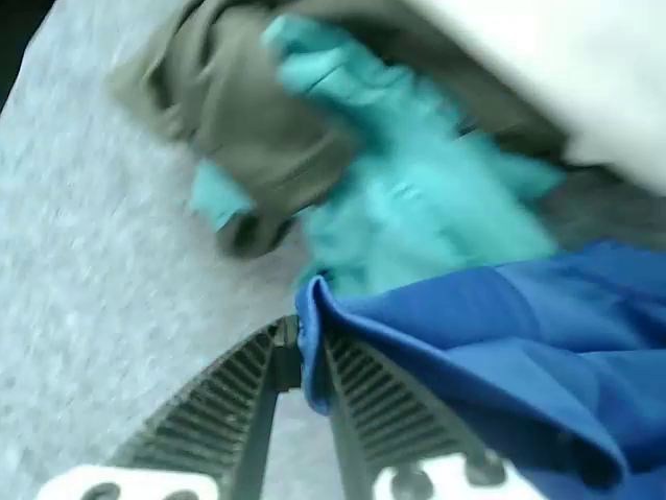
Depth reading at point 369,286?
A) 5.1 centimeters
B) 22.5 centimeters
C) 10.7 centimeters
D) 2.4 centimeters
B)

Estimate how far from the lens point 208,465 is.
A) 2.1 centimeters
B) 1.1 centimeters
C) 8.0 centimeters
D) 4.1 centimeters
C)

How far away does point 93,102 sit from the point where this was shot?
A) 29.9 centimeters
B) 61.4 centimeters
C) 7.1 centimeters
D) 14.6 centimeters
A)

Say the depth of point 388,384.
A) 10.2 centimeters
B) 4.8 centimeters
A)

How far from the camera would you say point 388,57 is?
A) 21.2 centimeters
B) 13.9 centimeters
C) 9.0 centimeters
A)

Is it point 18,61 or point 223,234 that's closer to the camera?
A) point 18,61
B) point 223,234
B)

